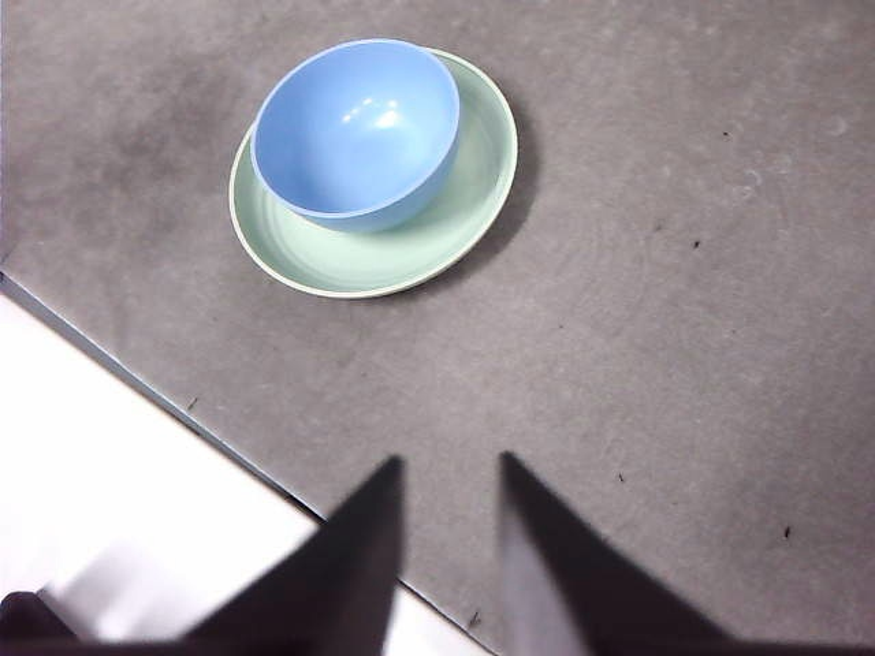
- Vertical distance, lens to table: 0.348 metres
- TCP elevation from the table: 0.225 metres
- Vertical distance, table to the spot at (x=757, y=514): 0.000 metres
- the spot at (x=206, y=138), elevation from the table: 0.000 metres
